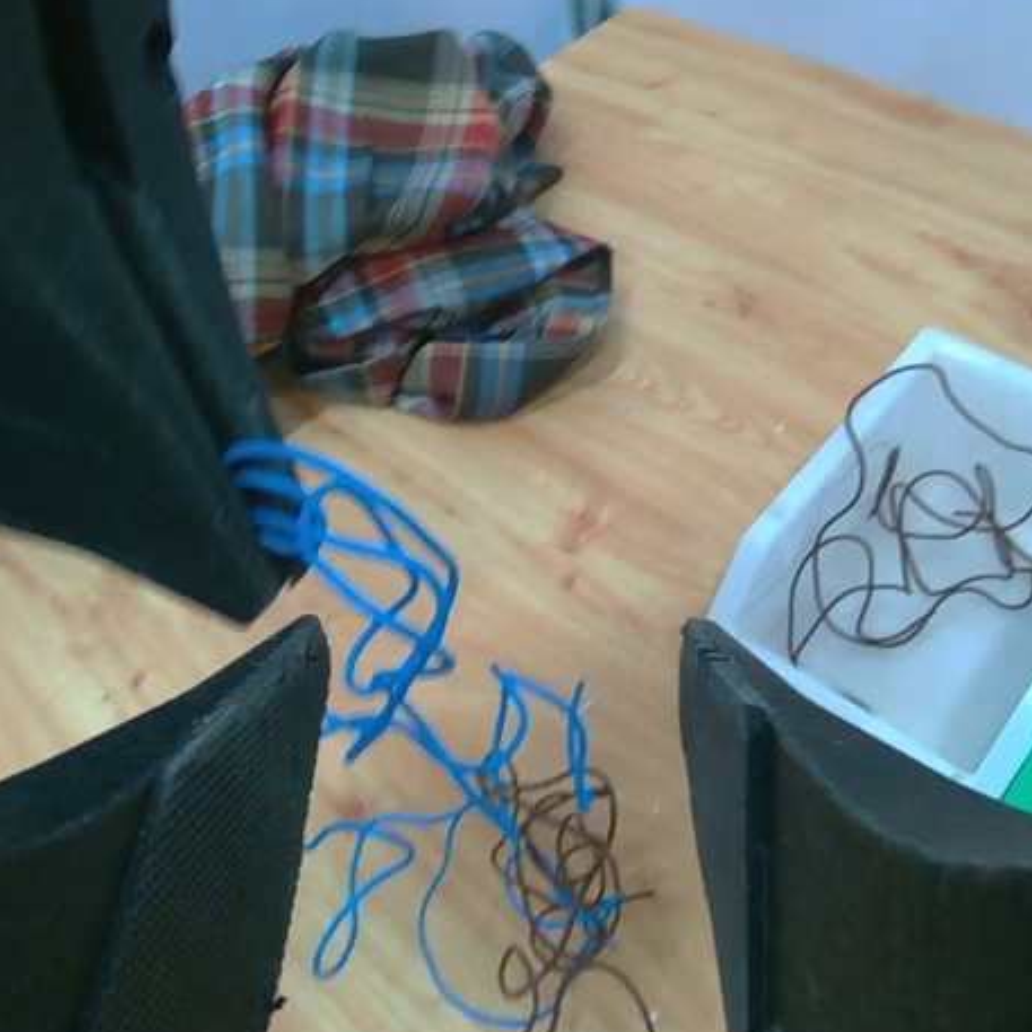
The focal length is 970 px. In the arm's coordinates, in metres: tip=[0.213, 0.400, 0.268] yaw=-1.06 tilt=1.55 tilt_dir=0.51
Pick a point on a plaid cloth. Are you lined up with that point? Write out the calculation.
Plaid cloth: pixel (416, 292)
Going straight down, the gripper lands at: (611, 1020)
Gap right in the image ≈ -0.084 m
Gap up in the image ≈ 0.336 m
Image right, in the arm's axes = (cos(yaw), sin(yaw)) = (cos(-1.06), sin(-1.06)) = (0.489, -0.872)
Image up, in the arm's axes = (-sin(yaw), cos(yaw)) = (0.872, 0.489)
Move = gap right × image right + gap up × image up = -0.084 × (0.489, -0.872) + 0.336 × (0.872, 0.489) = (0.252, 0.238) m
Goal = tip + move = (0.213, 0.400) + (0.252, 0.238) = (0.465, 0.638) m
Distance to move = √(0.252² + 0.238²) = 0.347 m
Lined up (within 0.02 m)? 0.347 ≥ 0.02, so no
